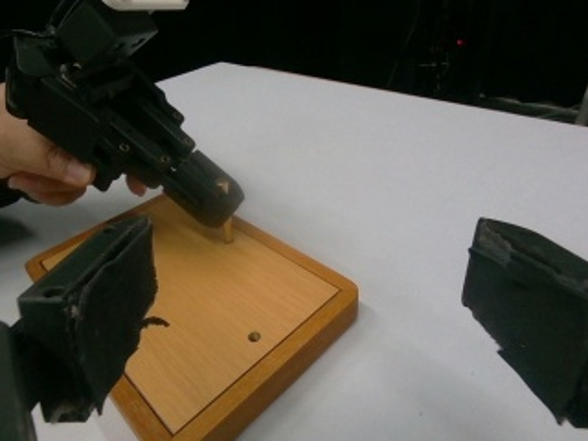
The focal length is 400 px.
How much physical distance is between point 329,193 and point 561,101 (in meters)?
1.78

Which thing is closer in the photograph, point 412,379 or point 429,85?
point 412,379

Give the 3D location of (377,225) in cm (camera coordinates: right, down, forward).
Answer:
(5.9, 0.3, 28.7)

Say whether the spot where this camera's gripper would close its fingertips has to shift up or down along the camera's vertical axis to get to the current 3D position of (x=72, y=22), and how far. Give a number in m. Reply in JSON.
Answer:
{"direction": "up", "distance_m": 0.105}

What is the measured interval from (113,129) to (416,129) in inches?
12.23

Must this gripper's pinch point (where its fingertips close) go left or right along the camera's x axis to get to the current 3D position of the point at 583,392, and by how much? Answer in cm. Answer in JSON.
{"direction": "right", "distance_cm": 4.6}

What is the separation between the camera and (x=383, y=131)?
0.42 m

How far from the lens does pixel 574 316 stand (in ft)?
0.23

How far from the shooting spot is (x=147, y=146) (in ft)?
0.68

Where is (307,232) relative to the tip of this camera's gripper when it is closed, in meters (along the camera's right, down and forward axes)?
(0.008, 0.002, 0.172)

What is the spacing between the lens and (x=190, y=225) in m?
0.26

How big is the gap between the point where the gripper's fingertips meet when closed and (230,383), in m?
0.09

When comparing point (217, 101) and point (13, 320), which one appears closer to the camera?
point (13, 320)

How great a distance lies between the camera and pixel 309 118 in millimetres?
460

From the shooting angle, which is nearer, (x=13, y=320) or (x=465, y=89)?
(x=13, y=320)

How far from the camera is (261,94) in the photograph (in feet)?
1.78

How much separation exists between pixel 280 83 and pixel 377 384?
1.580 feet

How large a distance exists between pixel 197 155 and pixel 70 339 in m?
0.18

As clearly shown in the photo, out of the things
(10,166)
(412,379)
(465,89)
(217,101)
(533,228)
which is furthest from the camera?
(465,89)

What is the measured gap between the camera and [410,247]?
0.869ft

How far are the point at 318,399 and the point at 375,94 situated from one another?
1.367 feet

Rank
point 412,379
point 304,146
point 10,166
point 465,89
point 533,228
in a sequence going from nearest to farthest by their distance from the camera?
point 412,379
point 10,166
point 533,228
point 304,146
point 465,89

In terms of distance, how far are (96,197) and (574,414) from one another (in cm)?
35.5

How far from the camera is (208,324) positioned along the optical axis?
0.19m

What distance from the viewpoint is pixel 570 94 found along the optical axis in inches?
65.02

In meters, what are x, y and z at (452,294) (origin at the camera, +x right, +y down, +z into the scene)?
(0.089, 0.042, 0.229)

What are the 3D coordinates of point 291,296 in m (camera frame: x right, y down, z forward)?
(-0.002, 0.039, 0.205)
